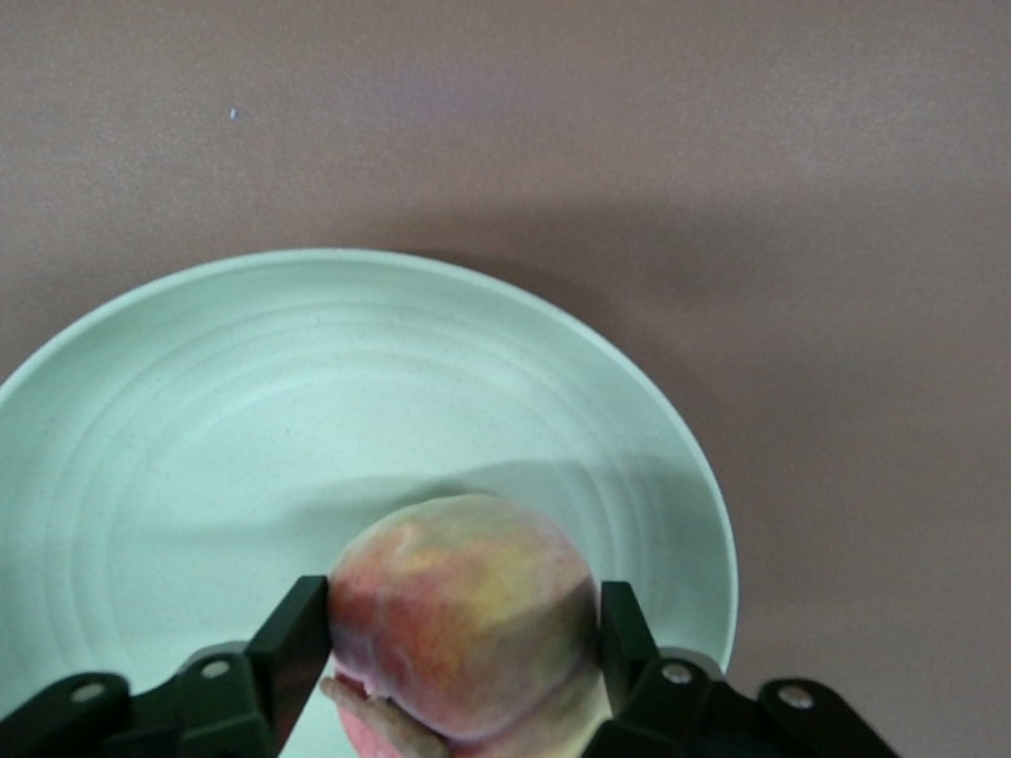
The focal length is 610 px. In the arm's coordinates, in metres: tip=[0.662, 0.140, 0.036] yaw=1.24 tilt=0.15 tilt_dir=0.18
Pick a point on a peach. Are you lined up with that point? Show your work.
Peach: at (465, 610)
Going straight down, the gripper lands at: (469, 603)
Error right in the image: about 0.000 m
Error up in the image: about 0.016 m
Image right, in the arm's axes = (cos(yaw), sin(yaw)) = (cos(1.24), sin(1.24)) = (0.325, 0.946)
Image up, in the arm's axes = (-sin(yaw), cos(yaw)) = (-0.946, 0.325)
Move = error right * image right + error up * image up = 0.000 * (0.325, 0.946) + 0.016 * (-0.946, 0.325) = (-0.015, 0.005) m
Target = tip + move = (0.662, 0.140) + (-0.015, 0.005) = (0.647, 0.145) m
Length of the move = sqrt((-0.015)^2 + 0.005^2) = 0.016 m
Lined up (within 0.02 m)? 0.016 < 0.02, so yes
